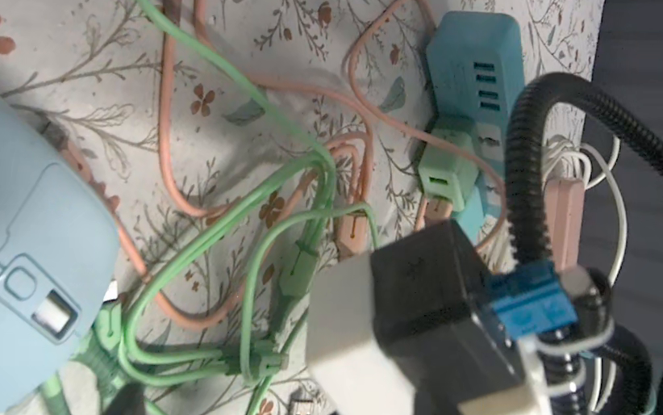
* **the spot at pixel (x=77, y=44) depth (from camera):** 157 mm
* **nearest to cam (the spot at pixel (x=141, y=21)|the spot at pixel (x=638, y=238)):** the spot at pixel (x=141, y=21)
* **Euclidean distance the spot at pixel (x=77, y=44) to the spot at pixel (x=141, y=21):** 25 mm
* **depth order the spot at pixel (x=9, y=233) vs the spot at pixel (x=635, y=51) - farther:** the spot at pixel (x=635, y=51)
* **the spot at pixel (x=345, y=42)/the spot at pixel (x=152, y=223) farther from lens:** the spot at pixel (x=345, y=42)
